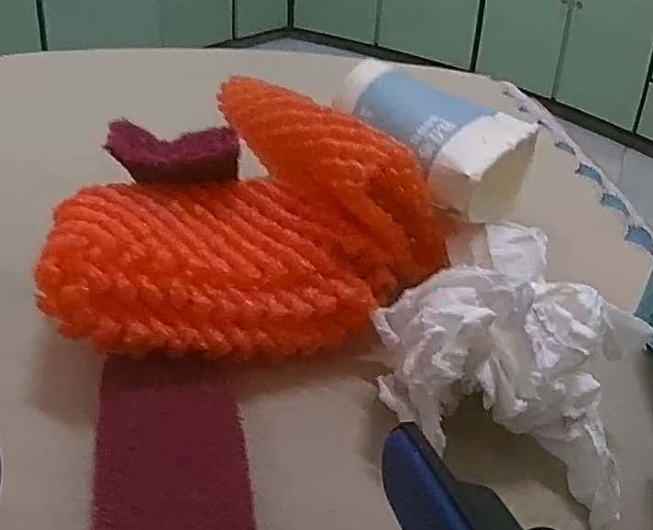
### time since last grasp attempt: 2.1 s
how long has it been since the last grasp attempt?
2.1 seconds

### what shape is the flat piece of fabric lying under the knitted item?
it's a long, straight strip.

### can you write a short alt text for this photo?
a chunky knitted item, a strip of fabric, a tipped container and crumpled tissue sit on a pale table.

### Where along the depth axis is the spot at pixel 199,218, counting from the camera in mm?
185 mm.

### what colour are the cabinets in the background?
they're pale green.

### Relative to the camera, is the spot at pixel 415,226 nearer than the spot at pixel 537,20?
Yes.

